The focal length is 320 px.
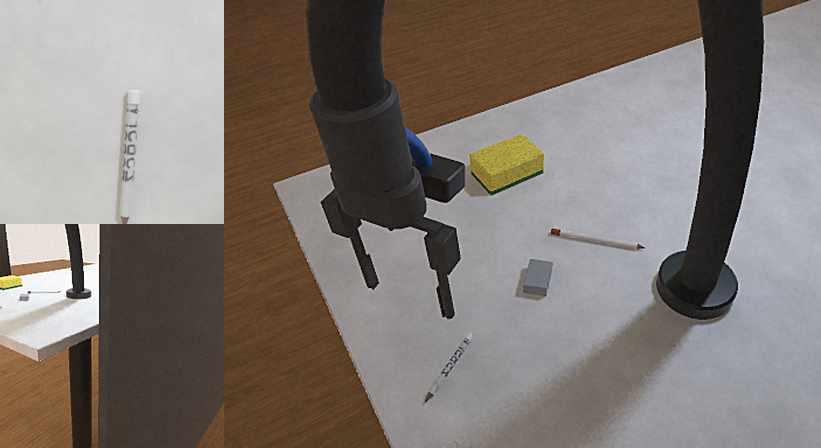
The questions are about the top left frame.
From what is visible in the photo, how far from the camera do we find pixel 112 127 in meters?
0.20

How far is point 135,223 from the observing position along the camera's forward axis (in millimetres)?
211

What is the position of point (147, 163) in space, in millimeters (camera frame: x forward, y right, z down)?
(208, 22, 33)

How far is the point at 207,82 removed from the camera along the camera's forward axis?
20.6 cm

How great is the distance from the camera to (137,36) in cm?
19.8

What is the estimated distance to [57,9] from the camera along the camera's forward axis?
0.19 metres

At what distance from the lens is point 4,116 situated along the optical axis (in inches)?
7.68

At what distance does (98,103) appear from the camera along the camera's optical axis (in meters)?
0.20

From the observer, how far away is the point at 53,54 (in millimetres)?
194

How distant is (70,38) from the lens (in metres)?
0.19
